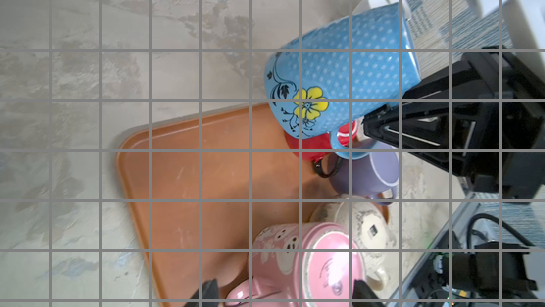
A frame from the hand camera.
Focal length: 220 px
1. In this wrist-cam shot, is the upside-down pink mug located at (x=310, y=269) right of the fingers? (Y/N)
Y
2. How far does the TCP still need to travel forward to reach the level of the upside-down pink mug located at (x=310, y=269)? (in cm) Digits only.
6.7
